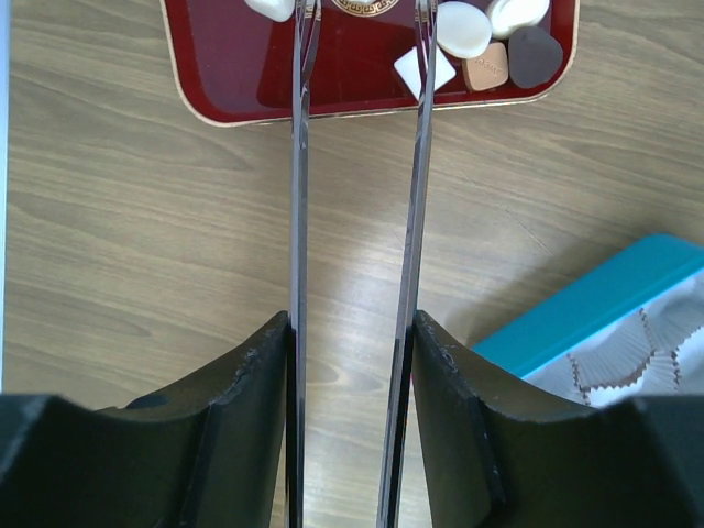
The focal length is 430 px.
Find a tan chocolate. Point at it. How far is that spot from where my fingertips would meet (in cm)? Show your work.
Where the fingertips would meet: at (350, 318), depth ≈ 14.9 cm
Tan chocolate: at (485, 72), depth ≈ 26.0 cm
Ahead = object depth − fingertip depth = 26.0 − 14.9 = 11.1 cm
Right of the fingertips ≈ 8.1 cm
Down from the fingertips ≈ -13.7 cm
Straight-line distance = √(ahead² + right² + down²) = √(11.1² + 8.1² + (-13.7)²) = 19.4 cm
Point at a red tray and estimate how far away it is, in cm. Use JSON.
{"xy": [231, 54], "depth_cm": 27.2}
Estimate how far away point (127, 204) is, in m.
0.306
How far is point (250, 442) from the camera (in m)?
0.089
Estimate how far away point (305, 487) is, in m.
0.382
